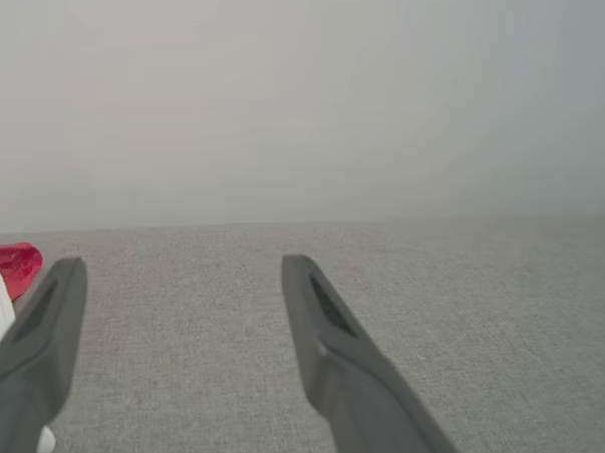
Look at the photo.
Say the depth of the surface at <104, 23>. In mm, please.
477

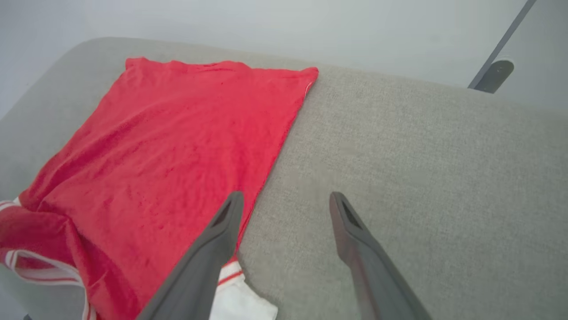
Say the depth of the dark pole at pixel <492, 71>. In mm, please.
410

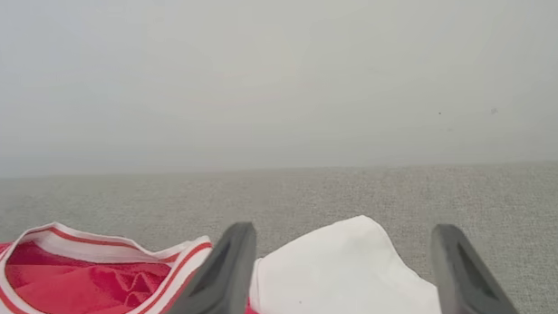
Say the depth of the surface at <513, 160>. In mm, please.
552

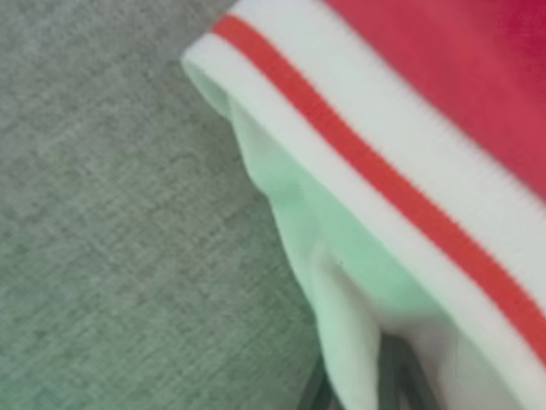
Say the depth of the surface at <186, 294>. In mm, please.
107

